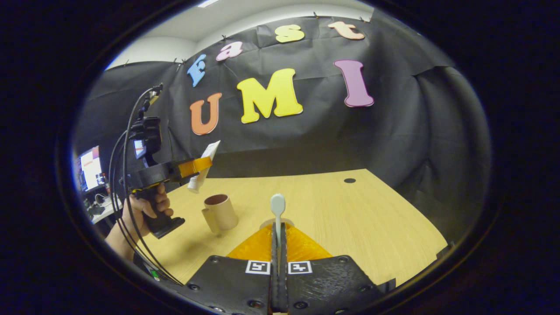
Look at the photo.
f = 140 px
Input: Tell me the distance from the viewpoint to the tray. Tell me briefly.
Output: I can't find the tray in this picture.
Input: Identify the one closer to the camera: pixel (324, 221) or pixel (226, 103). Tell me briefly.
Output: It looks like pixel (324, 221) is nearer.
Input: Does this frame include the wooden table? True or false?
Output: True.
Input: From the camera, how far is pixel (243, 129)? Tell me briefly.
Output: Looks like 74.8 centimetres.
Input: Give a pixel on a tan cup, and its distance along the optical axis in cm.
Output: (221, 212), 30.2 centimetres
